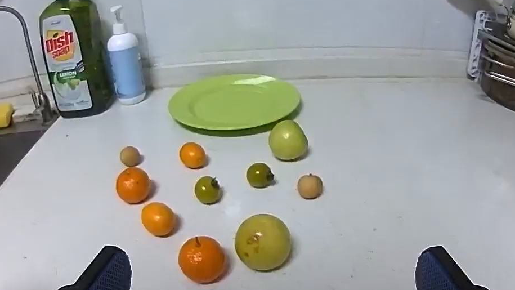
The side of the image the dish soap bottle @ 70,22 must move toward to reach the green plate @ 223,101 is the right.
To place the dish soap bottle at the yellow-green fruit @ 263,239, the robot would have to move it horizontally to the right in the image.
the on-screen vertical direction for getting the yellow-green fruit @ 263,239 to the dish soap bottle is up
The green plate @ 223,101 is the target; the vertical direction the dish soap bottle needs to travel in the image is down.
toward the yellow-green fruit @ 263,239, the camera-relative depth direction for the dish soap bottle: closer
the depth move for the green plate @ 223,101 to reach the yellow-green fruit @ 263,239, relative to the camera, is closer
